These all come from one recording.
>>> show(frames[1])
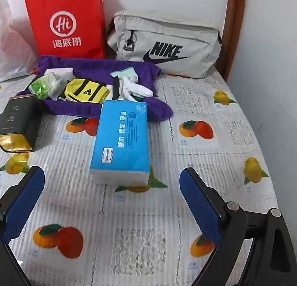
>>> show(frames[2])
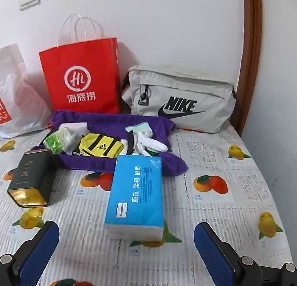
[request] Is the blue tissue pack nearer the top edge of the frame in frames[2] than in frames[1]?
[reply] no
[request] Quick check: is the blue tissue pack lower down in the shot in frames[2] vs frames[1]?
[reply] yes
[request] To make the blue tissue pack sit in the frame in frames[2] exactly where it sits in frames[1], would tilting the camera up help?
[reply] no
